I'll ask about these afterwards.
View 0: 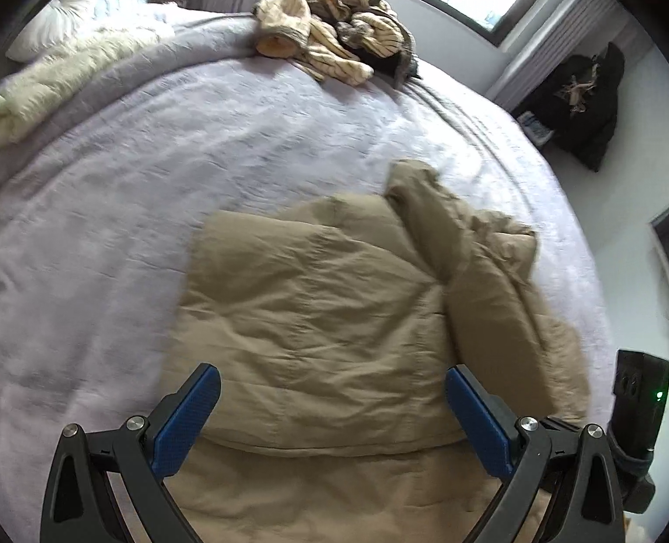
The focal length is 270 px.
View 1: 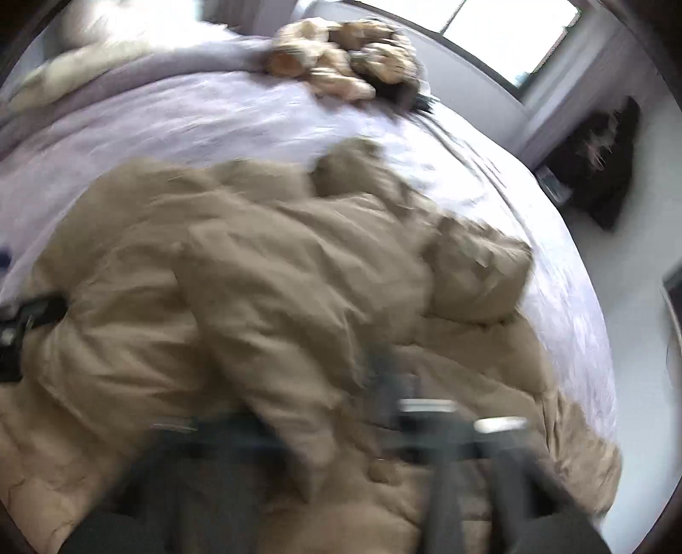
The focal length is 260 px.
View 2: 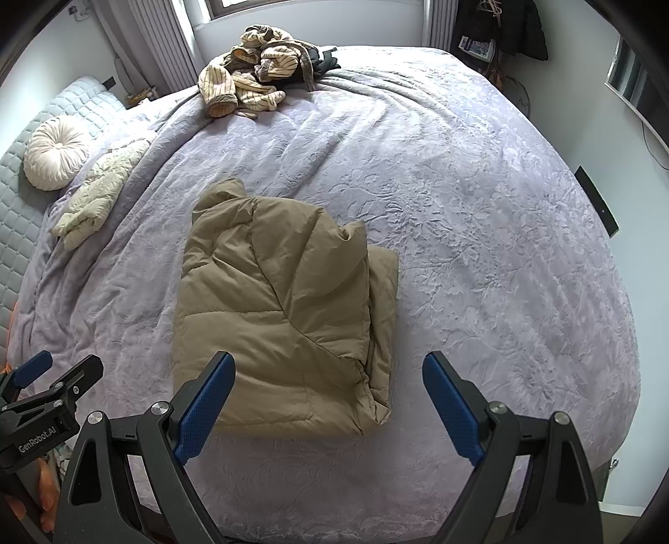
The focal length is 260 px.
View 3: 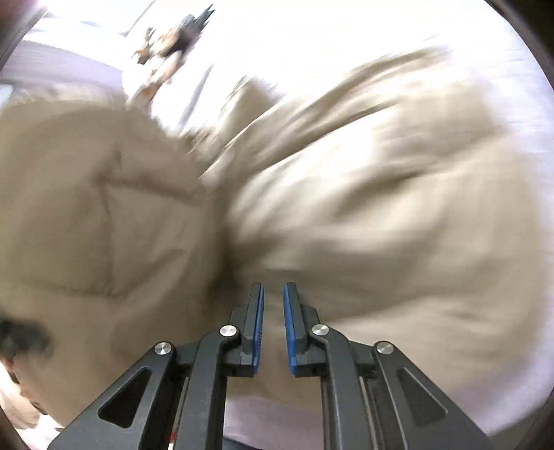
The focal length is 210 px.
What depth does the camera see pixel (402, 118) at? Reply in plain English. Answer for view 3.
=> I'd say 11.5cm.
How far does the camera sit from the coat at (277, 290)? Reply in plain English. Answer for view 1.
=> About 8.1cm from the camera.
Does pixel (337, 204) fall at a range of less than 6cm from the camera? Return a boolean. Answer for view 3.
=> false
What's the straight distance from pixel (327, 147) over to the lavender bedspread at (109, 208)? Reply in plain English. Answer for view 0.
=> About 28.2cm.
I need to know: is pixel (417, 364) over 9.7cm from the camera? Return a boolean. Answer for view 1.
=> true
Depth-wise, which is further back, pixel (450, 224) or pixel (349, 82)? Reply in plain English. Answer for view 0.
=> pixel (349, 82)
